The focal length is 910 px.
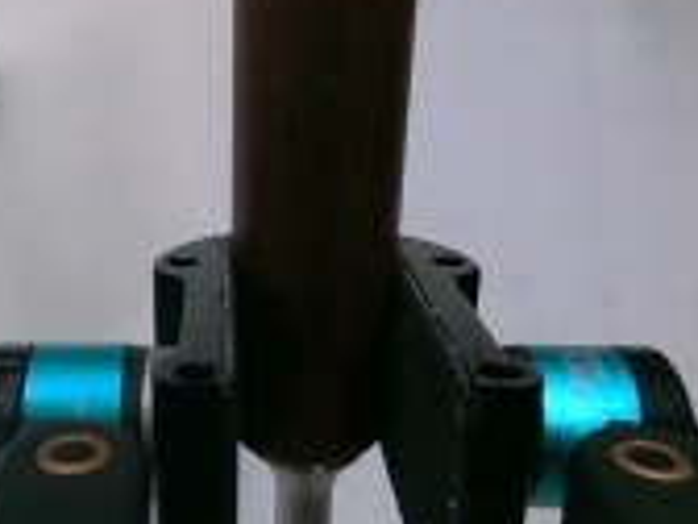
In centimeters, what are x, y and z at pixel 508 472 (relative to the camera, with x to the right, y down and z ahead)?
(1.3, 1.8, 7.9)

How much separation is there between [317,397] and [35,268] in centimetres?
14.6

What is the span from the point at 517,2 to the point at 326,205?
22.6 centimetres

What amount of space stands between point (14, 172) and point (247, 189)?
0.165 meters

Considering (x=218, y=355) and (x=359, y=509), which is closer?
(x=218, y=355)

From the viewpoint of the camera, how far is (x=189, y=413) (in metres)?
0.075

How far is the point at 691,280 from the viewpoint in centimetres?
25.8

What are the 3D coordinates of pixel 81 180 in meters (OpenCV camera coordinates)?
(-0.073, -0.022, 0.237)

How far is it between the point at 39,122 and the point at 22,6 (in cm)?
4.4

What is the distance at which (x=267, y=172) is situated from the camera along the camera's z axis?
9.1cm

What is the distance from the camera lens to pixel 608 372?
3.35 inches

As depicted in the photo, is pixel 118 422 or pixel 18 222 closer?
pixel 118 422

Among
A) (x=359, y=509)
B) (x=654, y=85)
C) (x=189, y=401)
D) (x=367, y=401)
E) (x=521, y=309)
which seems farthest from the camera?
(x=654, y=85)

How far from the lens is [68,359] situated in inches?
3.32

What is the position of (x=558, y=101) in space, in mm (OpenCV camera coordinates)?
(61, -48, 281)

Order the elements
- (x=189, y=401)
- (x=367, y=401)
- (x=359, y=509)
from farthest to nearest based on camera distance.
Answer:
1. (x=359, y=509)
2. (x=367, y=401)
3. (x=189, y=401)

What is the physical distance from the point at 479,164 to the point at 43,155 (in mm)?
124

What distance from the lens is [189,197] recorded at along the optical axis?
0.238 metres

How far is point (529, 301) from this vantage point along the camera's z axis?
249mm

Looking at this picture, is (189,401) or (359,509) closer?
(189,401)

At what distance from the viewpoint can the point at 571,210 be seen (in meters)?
0.264

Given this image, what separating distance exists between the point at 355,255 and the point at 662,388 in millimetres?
31

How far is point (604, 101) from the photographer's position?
0.926 feet
